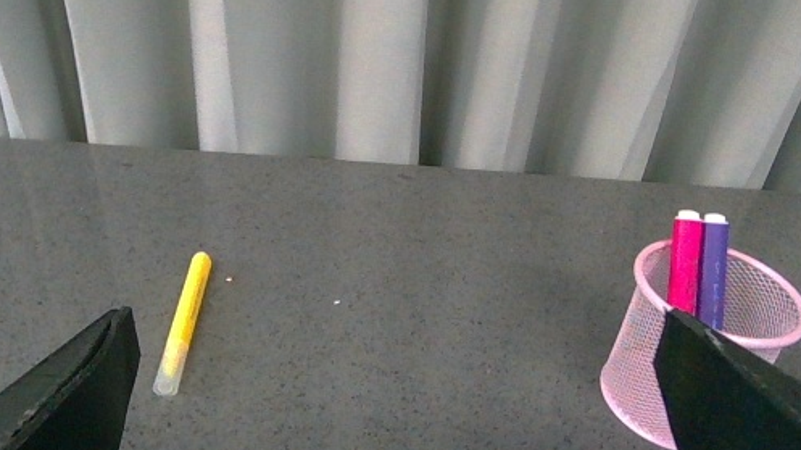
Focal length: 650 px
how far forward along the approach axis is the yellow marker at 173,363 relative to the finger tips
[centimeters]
23.2 cm

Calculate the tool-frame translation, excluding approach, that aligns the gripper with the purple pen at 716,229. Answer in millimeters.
209 mm right and 125 mm down

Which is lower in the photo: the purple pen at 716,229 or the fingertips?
the fingertips

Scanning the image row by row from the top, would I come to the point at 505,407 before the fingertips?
no

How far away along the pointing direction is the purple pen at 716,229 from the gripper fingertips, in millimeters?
226 mm

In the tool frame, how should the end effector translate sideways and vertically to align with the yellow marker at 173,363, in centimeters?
11.2 cm left and 23.2 cm down

